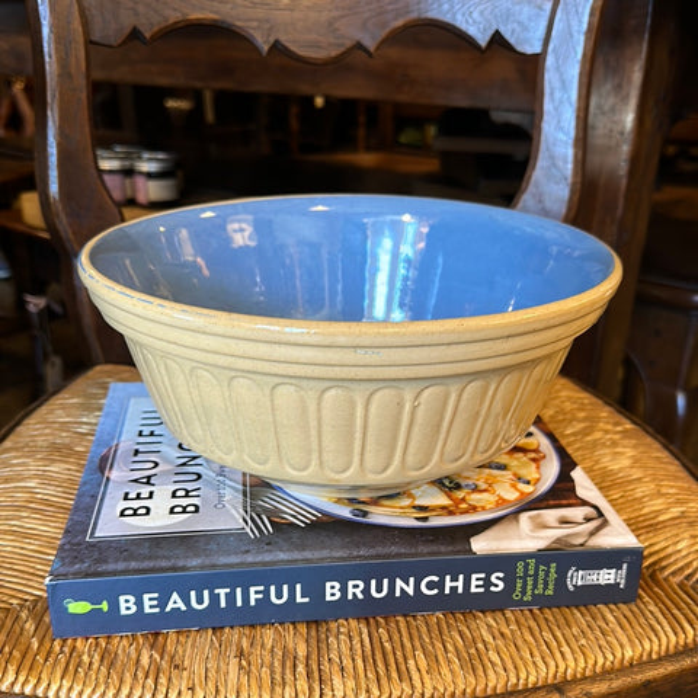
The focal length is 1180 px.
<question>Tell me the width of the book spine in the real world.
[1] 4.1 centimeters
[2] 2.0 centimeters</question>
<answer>[2] 2.0 centimeters</answer>
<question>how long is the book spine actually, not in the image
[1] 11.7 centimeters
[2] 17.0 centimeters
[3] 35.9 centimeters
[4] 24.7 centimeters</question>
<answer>[4] 24.7 centimeters</answer>
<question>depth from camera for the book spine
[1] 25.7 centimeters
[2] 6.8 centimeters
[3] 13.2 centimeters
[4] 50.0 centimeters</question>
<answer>[4] 50.0 centimeters</answer>
